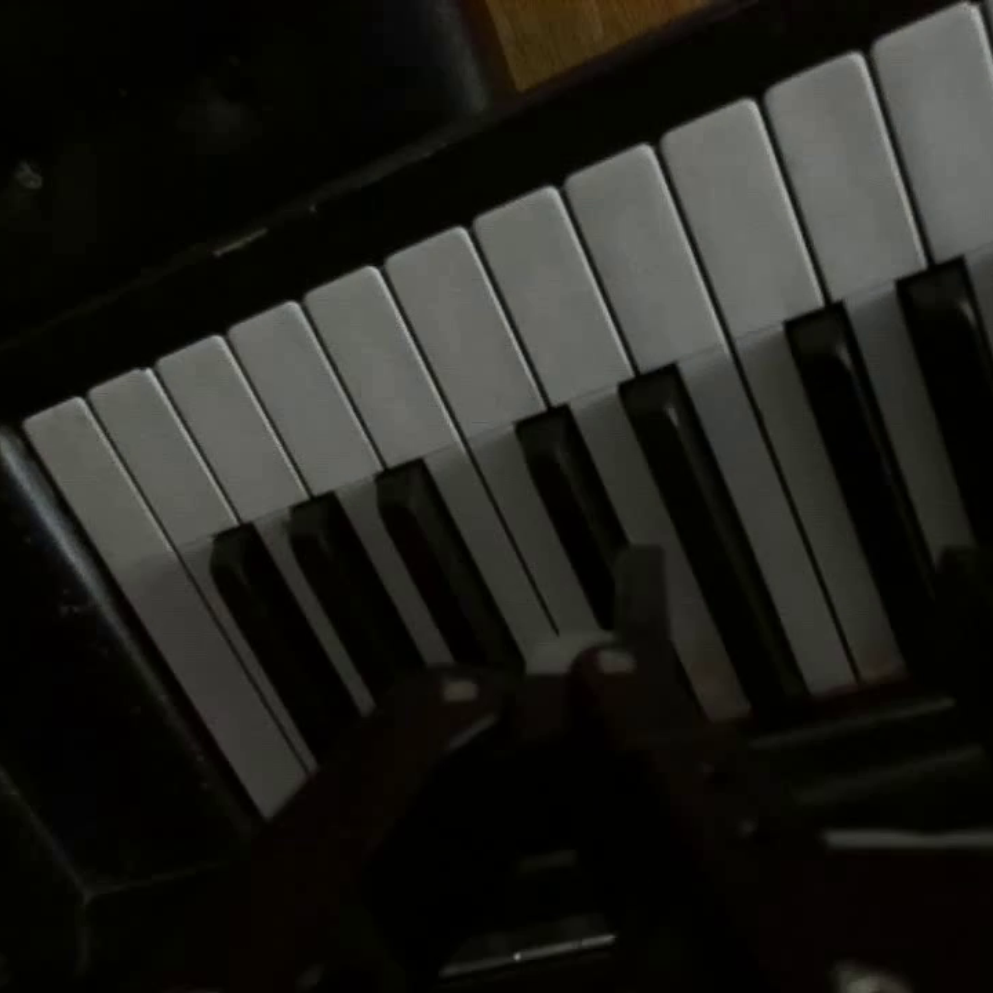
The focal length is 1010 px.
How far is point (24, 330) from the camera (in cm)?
29.7
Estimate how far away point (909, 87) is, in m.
0.211
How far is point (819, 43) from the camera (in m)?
0.217
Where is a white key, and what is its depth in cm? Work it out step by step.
Location: (625, 211)
Opposite edges: (604, 161), (819, 693)
Size in pixels = sqrt((819 - 604)^2 + (693 - 161)^2) = 574 px
Real size ≈ 14.3 cm
Depth = focal length * real size / size in pixels = 1010 * 14.3 / 574 = 25.2 cm
